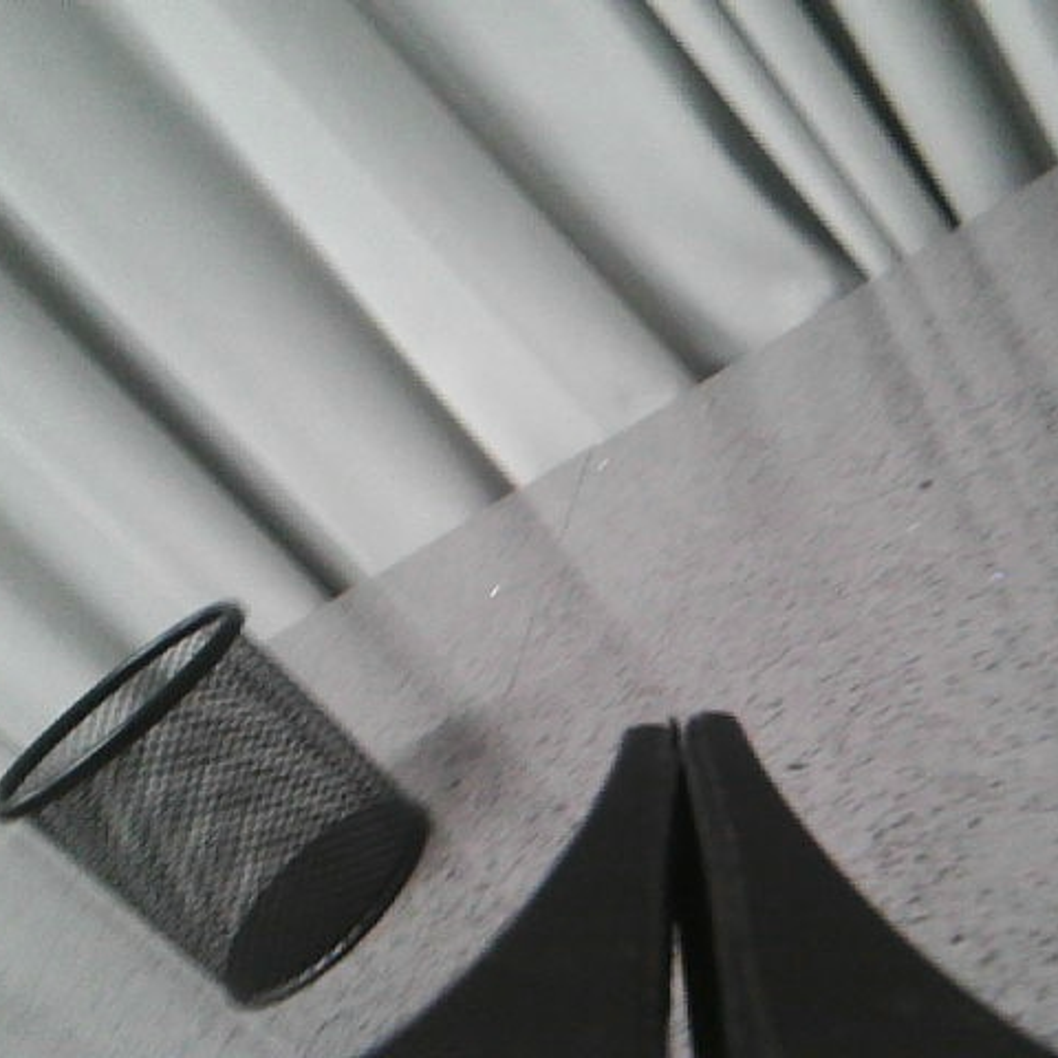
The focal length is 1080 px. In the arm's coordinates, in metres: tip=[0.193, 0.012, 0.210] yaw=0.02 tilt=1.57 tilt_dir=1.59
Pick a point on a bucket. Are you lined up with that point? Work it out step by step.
Bucket: pixel (203, 805)
Spot straight below the gripper: below the image
Error right in the image ≈ -0.179 m
Error up in the image ≈ 0.164 m
Image right, in the arm's axes = (cos(yaw), sin(yaw)) = (cos(0.02), sin(0.02)) = (1.000, 0.020)
Image up, in the arm's axes = (-sin(yaw), cos(yaw)) = (-0.020, 1.000)
Move = error right × image right + error up × image up = -0.179 × (1.000, 0.020) + 0.164 × (-0.020, 1.000) = (-0.182, 0.160) m
New position = tip + move = (0.193, 0.012) + (-0.182, 0.160) = (0.011, 0.172) m
Length of the move = √((-0.182)² + 0.160²) = 0.242 m
Lined up (within 0.02 m)? 0.242 ≥ 0.02, so no
